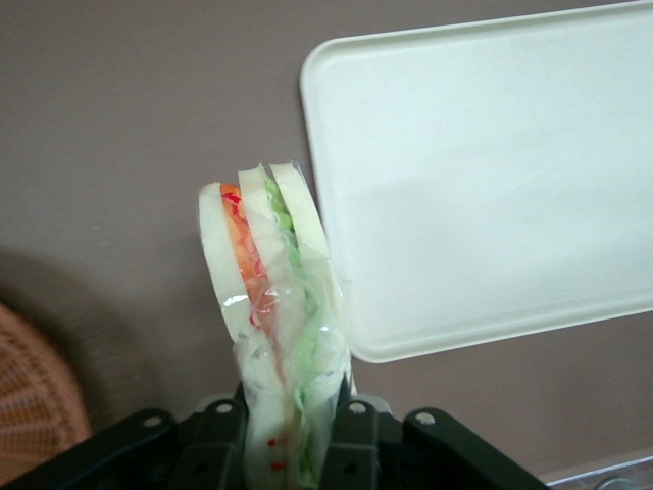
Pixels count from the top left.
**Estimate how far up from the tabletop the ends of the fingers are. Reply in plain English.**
I'd estimate 6.8 in.

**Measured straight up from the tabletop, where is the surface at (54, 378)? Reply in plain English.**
It's 2.3 in up.

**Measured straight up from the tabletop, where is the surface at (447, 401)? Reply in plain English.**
It's 0.0 in up.

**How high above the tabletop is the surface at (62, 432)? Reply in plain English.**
Its height is 2.3 in.

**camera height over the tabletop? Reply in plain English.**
The camera is at 13.0 in.

